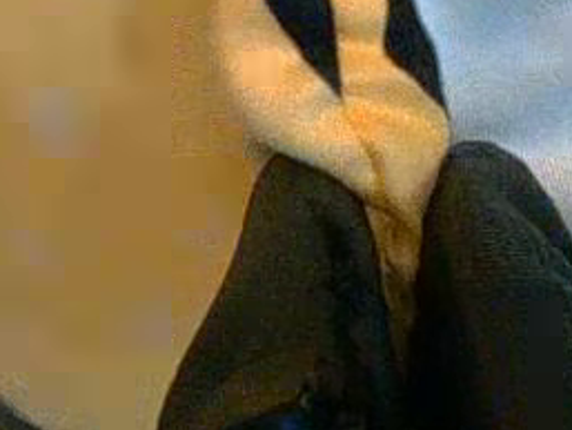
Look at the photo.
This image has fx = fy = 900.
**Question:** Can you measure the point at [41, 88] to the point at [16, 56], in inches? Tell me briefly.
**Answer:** 0.2 in

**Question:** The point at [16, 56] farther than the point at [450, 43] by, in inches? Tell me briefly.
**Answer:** By about 1.2 in.

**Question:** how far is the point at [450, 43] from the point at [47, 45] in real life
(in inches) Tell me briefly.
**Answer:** approx 2.2 in

